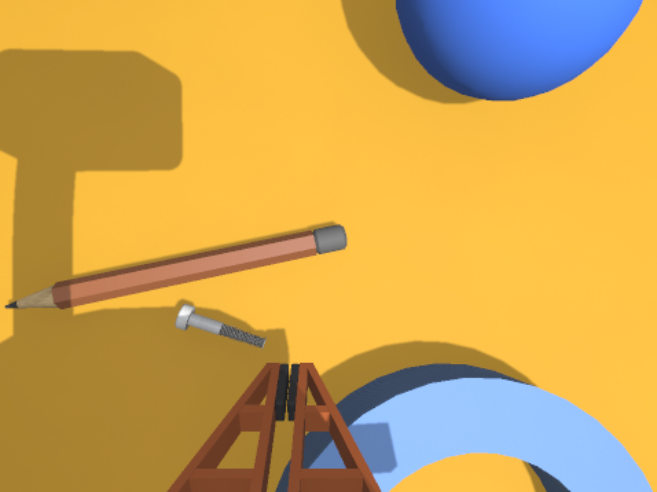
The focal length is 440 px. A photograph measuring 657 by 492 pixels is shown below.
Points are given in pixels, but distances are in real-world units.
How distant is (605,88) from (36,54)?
0.195 metres

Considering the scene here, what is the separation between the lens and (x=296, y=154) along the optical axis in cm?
14.7

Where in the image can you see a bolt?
(215, 326)

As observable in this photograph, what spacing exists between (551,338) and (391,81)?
104mm

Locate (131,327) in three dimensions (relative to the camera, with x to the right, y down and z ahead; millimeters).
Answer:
(-60, 25, 137)

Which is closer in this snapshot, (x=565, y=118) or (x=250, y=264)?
(x=250, y=264)

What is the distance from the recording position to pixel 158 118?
0.472 ft

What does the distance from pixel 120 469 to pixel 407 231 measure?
0.114 metres

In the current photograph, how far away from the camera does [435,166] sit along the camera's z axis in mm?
152

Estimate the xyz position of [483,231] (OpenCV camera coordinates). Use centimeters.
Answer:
(5.3, -0.5, 15.2)

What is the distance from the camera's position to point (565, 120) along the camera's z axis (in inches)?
6.26

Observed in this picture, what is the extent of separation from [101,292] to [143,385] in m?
0.031

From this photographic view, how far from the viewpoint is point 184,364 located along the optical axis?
13.7 cm

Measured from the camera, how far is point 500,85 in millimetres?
120

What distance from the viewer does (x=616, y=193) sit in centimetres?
15.8

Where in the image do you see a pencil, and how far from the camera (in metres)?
[186, 268], 0.133 metres

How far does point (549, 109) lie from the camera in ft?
0.521
